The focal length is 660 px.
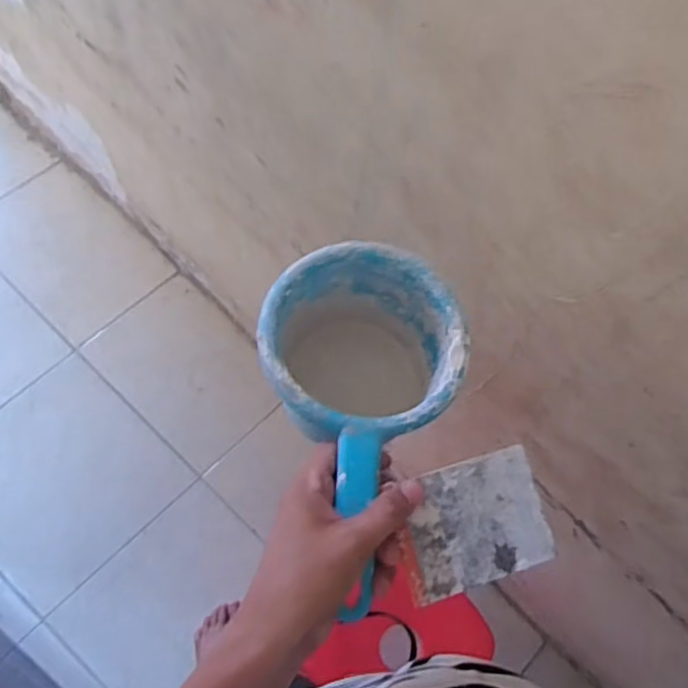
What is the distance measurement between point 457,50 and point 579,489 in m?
0.585

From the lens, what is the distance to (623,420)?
66.5 cm

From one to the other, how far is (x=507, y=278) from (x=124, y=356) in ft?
3.848

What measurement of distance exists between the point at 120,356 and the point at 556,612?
114.7 cm

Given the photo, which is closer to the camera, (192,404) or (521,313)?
(521,313)

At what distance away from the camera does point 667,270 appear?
0.484m

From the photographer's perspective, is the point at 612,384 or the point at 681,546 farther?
the point at 681,546

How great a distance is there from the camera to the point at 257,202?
1.016 m

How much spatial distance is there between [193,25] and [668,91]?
23.02 inches

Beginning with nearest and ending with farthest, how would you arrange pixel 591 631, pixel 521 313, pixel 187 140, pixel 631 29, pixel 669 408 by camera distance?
pixel 631 29, pixel 669 408, pixel 521 313, pixel 187 140, pixel 591 631

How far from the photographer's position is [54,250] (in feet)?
5.486

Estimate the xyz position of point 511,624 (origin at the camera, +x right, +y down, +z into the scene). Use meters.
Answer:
(0.387, 0.649, 1.458)

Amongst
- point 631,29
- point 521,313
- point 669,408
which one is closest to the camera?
point 631,29

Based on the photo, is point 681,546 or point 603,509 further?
point 603,509

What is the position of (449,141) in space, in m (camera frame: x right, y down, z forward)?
(0.092, -0.174, 0.575)

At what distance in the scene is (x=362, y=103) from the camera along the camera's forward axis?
640 mm

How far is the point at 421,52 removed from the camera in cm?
53.4

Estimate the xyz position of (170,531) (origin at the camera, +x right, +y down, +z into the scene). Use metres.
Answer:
(-0.381, 0.417, 1.470)

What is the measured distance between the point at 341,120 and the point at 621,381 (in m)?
0.384

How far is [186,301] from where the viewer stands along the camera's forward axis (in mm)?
1640

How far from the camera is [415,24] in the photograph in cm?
52.1

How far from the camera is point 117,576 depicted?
1.446 m

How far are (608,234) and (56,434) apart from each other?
1.405 m
